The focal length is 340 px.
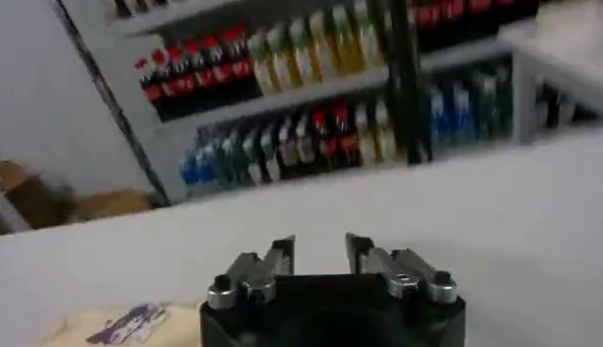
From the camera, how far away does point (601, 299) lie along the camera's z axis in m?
0.20

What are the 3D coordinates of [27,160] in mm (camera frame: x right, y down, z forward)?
(-1819, -87, 2273)

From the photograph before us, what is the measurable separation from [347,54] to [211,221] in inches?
32.41

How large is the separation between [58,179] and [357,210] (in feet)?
8.55

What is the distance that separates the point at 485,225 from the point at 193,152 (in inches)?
50.30

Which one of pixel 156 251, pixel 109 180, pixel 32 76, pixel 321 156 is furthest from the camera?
pixel 109 180

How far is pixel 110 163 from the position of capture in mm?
2201

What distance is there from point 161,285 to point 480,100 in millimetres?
1052

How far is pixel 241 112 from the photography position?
1177 millimetres

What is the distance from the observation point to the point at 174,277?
1.117 feet

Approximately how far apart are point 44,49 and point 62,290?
208.9 centimetres

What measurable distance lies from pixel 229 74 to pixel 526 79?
88.4 centimetres

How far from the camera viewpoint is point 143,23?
1.12 m

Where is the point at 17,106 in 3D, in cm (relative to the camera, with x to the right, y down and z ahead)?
(-173.7, -40.8, 209.8)

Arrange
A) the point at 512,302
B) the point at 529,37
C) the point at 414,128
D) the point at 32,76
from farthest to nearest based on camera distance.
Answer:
the point at 32,76, the point at 414,128, the point at 529,37, the point at 512,302

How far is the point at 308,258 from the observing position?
1.003 ft

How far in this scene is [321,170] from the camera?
4.113 feet

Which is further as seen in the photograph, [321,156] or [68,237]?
[321,156]

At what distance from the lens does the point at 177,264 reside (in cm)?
35.8

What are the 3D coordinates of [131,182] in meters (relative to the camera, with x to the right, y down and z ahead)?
(-1.130, 0.061, 2.254)

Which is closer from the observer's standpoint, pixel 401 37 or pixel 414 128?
pixel 401 37

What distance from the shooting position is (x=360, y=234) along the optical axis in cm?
31.3

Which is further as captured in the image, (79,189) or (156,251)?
(79,189)
